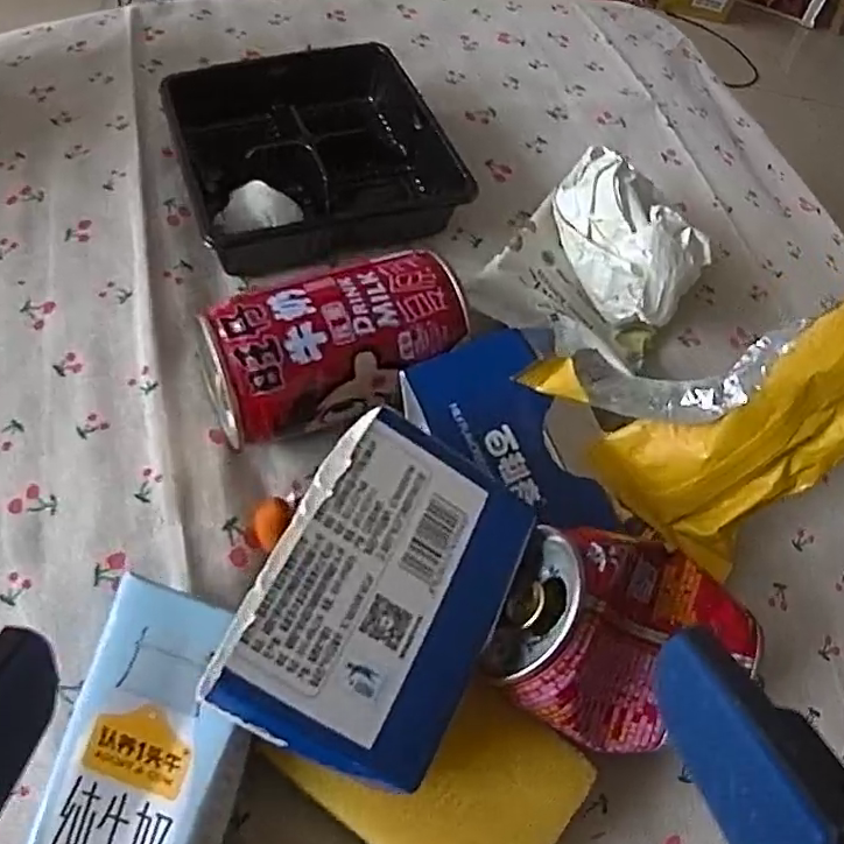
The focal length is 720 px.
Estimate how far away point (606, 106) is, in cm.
36.7
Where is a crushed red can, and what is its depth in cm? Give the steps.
Position in the image: (302, 356)
Opposite edges: (209, 379), (467, 313)
Apparent size = sqrt((467 - 209)^2 + (379 - 313)^2) = 266 px
Physical size ≈ 8.7 cm
Distance from the camera = focal length * physical size / apparent size = 720 * 8.7 / 266 = 23.5 cm
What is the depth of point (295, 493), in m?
0.249
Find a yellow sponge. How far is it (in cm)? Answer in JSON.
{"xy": [503, 788], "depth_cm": 18.1}
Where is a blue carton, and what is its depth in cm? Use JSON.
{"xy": [347, 656], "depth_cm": 16.4}
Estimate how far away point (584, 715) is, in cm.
18.3
